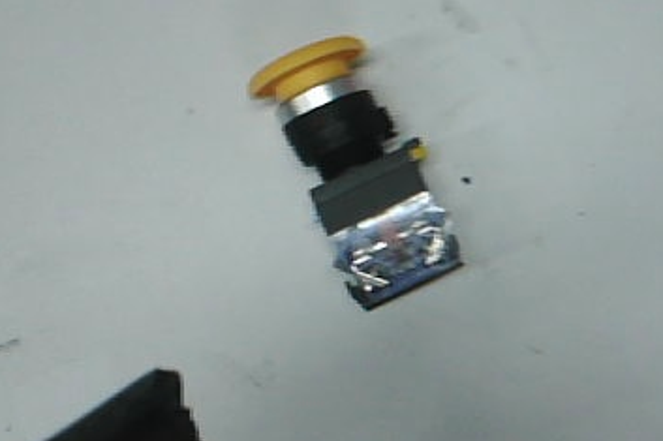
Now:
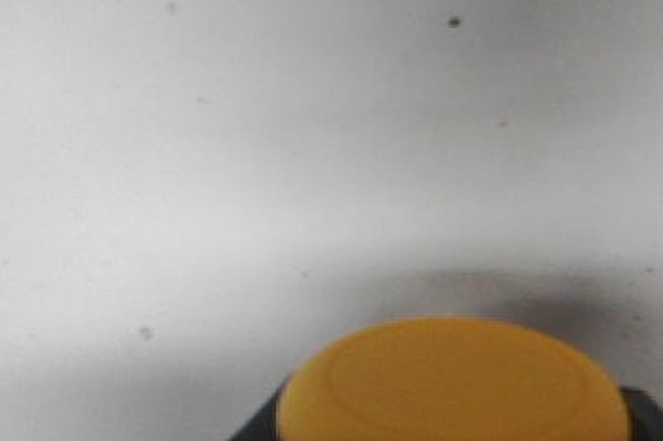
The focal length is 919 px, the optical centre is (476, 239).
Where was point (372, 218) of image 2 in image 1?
[294, 19]
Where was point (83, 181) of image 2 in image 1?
[157, 37]
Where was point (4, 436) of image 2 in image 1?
[146, 172]
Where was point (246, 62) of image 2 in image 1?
out of view
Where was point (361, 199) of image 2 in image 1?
[286, 12]
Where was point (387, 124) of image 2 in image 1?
out of view
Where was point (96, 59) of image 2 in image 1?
out of view
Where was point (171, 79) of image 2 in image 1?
out of view
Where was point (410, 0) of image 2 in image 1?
out of view
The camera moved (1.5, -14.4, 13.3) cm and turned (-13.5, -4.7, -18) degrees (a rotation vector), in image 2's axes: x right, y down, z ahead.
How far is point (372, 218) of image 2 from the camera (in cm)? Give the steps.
Same point in image 1: (294, 19)
Lens distortion: small
With the camera's turn undone = (294, 19) rotated by (13.5, 4.7, 18) degrees = (476, -261)
Shift in y = -261 - 218 = -479 px
Pixels from centre = -261 - 239 = -500 px
Depth = (focal length * move down - pixels from centre * move ahead) / shift = (919 * (-14.4) - (-500) * 13.3) / (-479) = (-13233.6 - (-6650)) / (-479) = -6583.6 / (-479) = 13.7 cm
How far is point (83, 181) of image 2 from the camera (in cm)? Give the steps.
Same point in image 1: (157, 37)
Lens distortion: small
With the camera's turn undone = (157, 37) rotated by (13.5, 4.7, 18) degrees = (330, -283)
Shift in y = -283 - 181 = -464 px
Pixels from centre = -283 - 239 = -522 px
Depth = (focal length * move down - pixels from centre * move ahead) / shift = (919 * (-14.4) - (-522) * 13.3) / (-464) = (-13233.6 - (-6942.6)) / (-464) = -6291 / (-464) = 13.6 cm
